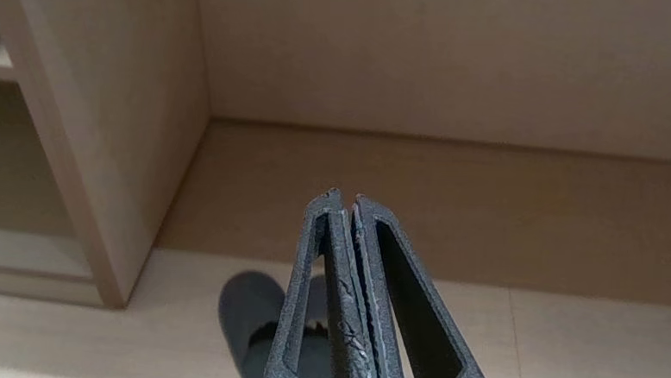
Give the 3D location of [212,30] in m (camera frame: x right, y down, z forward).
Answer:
(-0.243, -0.309, 1.105)

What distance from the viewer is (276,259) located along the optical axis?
3.119ft

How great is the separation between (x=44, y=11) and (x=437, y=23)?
2.277 ft

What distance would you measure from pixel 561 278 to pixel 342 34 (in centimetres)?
59.0

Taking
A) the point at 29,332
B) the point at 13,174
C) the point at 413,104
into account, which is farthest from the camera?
the point at 413,104

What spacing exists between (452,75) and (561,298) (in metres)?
0.47

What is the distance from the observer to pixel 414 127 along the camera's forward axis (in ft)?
3.93

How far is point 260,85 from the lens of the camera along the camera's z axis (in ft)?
3.84

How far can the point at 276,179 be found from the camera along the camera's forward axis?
1.10 meters

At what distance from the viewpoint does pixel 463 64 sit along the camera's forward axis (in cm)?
110.0

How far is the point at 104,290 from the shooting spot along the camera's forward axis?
0.83 meters

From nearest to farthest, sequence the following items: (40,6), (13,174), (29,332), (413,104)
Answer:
(40,6) → (29,332) → (13,174) → (413,104)

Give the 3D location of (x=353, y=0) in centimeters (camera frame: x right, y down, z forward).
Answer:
(3.0, -34.0, 104.2)

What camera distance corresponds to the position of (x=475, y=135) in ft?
3.93

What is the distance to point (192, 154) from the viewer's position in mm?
1137

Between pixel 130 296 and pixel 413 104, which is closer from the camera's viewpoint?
pixel 130 296

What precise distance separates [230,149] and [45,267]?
453mm

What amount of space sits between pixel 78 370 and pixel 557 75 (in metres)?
0.98

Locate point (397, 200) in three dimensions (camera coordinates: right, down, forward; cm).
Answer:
(11.3, 2.3, 104.9)

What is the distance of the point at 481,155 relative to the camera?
3.866 feet

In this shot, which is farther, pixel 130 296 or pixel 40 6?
pixel 130 296

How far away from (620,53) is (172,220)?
0.87m

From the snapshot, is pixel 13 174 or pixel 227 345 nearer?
pixel 227 345
